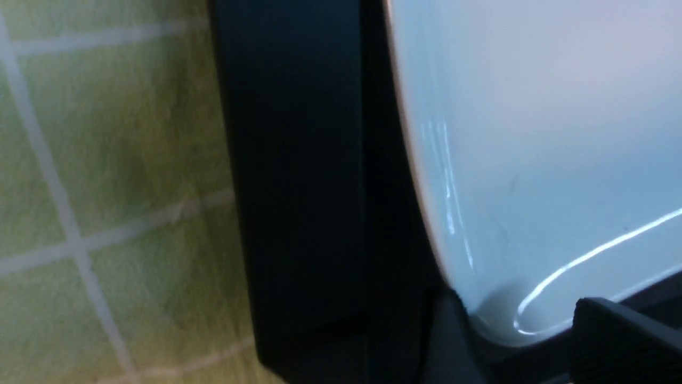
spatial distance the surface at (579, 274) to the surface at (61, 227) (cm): 14.4
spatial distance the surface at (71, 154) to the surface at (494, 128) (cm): 9.8
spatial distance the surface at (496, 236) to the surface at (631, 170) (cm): 5.2
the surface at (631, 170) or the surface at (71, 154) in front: surface at (71, 154)
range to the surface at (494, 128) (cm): 12.7
